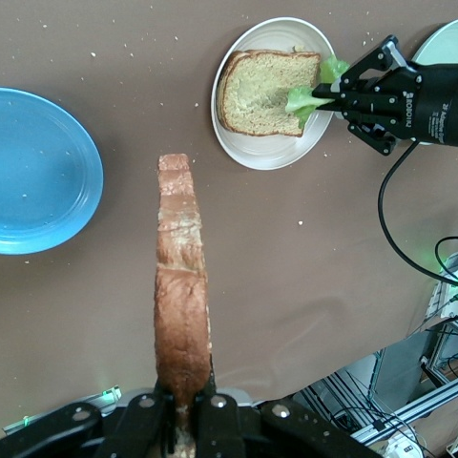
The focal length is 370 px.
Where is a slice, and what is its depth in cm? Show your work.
Pixel: (259, 76)
Edge pixels: (265, 134), (269, 49)
Size in the image = sqrt((269 - 265)**2 + (134 - 49)**2) = 85 px
Physical size ~ 10.7 cm
Distance from the camera = focal length * physical size / size in the image = 370 * 10.7 / 85 = 46.6 cm
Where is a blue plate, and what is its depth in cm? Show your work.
Pixel: (4, 169)
Edge pixels: (3, 88), (3, 253)
Size in the image = 253 - 88 = 165 px
Physical size ~ 19.3 cm
Distance from the camera = focal length * physical size / size in the image = 370 * 19.3 / 165 = 43.3 cm
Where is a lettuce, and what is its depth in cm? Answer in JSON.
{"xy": [302, 104], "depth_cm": 47.9}
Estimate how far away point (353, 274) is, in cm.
79.3
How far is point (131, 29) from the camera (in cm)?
40.9
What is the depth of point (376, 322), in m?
0.93
